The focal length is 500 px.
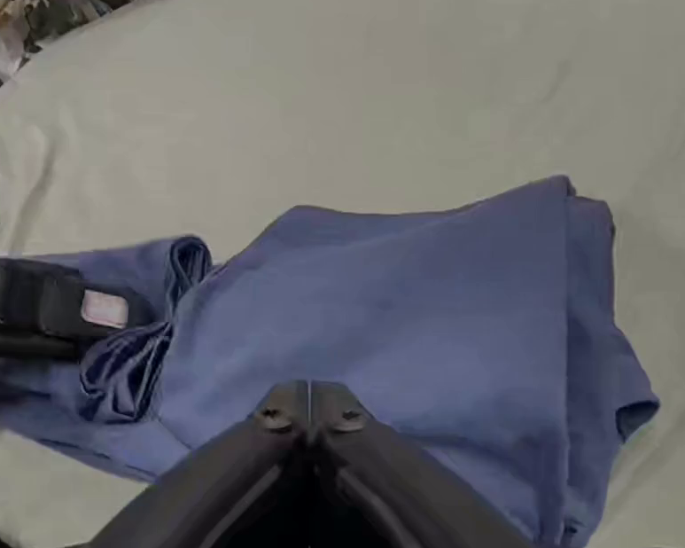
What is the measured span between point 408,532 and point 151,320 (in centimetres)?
24.0

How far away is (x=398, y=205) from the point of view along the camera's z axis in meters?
0.29

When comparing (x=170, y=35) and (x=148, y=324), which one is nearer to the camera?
(x=148, y=324)

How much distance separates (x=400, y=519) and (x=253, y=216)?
284 mm

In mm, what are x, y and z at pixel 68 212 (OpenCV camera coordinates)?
(-272, -52, 450)

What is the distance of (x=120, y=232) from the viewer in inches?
15.30

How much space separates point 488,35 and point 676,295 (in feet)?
0.88

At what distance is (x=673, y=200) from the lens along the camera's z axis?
0.708ft

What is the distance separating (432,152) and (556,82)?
0.10 meters

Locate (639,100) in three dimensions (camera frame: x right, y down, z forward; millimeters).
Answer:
(183, -96, 261)

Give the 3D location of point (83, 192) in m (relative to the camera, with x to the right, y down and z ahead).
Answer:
(-0.264, -0.075, 0.466)

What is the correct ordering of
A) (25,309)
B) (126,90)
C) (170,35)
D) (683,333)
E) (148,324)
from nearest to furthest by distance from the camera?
1. (683,333)
2. (25,309)
3. (148,324)
4. (126,90)
5. (170,35)

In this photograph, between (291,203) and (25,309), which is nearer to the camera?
(25,309)

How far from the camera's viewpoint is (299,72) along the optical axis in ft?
1.47

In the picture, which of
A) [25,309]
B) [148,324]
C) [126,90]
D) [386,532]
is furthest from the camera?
[126,90]

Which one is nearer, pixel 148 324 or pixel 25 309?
pixel 25 309

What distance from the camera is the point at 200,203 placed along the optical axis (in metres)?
0.37

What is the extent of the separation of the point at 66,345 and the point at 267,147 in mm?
214

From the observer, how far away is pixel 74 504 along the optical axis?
242 mm

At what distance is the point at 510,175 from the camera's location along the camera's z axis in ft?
0.89

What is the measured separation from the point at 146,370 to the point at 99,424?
0.152ft

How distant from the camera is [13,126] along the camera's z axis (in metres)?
0.77

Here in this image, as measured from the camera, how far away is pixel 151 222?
15.04 inches
